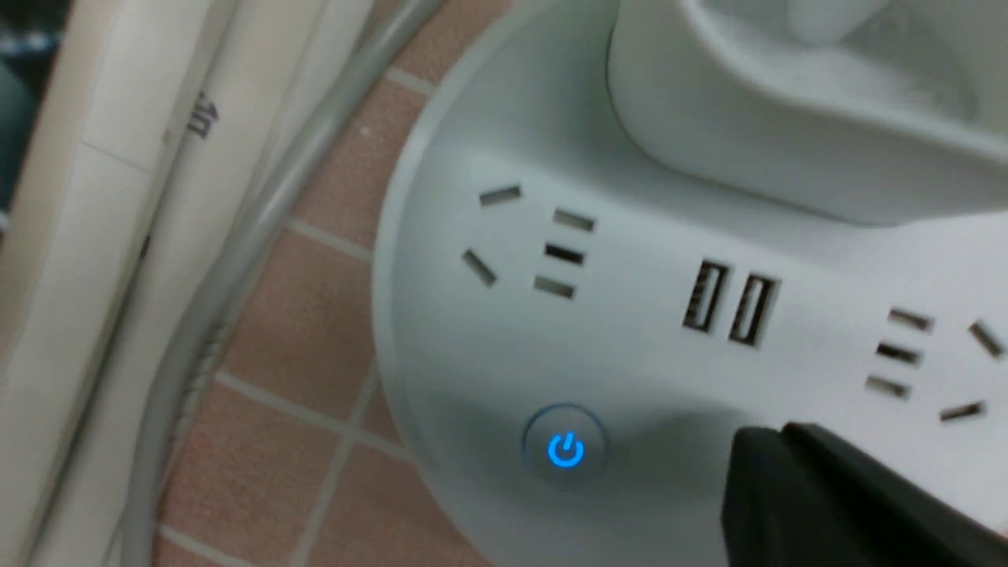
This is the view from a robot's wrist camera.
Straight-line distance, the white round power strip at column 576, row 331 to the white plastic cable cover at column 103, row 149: 95mm.
